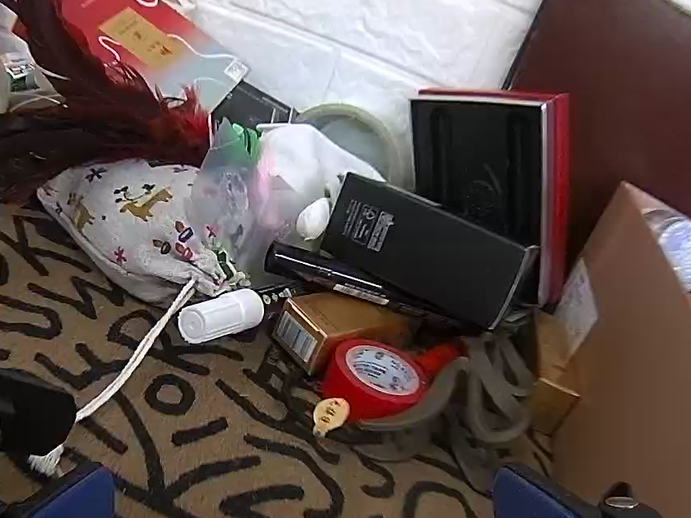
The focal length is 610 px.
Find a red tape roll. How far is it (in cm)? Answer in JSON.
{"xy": [374, 376], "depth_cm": 27.2}
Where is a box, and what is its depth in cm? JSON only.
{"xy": [659, 420], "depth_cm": 21.0}
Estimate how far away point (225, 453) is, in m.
0.238
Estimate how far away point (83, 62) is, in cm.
26.5
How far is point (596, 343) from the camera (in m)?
0.305
